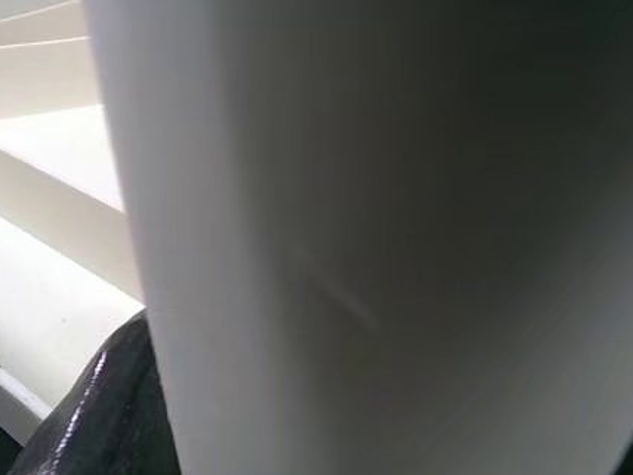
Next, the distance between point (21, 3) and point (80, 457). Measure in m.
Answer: roughly 0.331 m
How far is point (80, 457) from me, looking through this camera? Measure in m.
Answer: roughly 0.057 m
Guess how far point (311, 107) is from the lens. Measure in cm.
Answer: roughly 4.4 cm
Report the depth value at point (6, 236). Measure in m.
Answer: roughly 0.170 m
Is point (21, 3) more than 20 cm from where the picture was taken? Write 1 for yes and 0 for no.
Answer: 1
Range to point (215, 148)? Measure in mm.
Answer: roughly 48 mm
